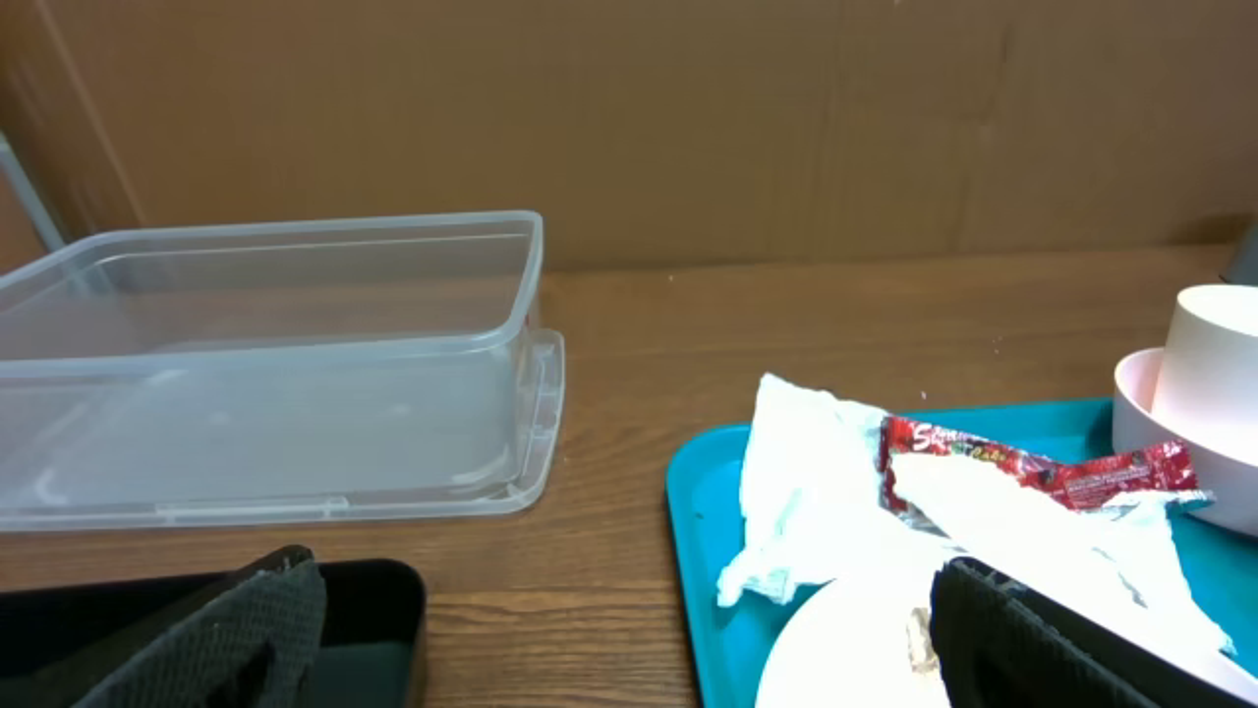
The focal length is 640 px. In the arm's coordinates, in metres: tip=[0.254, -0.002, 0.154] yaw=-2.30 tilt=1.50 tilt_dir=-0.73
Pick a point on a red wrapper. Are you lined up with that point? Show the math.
Red wrapper: pixel (1082, 484)
Going straight down, the gripper lands: below the picture
Error right in the picture: about 0.207 m
Error up in the picture: about 0.160 m
Picture right, in the arm's axes = (cos(yaw), sin(yaw)) = (cos(-2.30), sin(-2.30)) = (-0.666, -0.746)
Picture up, in the arm's axes = (-sin(yaw), cos(yaw)) = (0.746, -0.666)
Move = error right * picture right + error up * picture up = 0.207 * (-0.666, -0.746) + 0.160 * (0.746, -0.666) = (-0.019, -0.261) m
New position = tip + move = (0.254, -0.002) + (-0.019, -0.261) = (0.235, -0.263) m
Distance to move = sqrt((-0.019)^2 + (-0.261)^2) = 0.262 m
Lined up (within 0.02 m)? 0.262 >= 0.02, so no
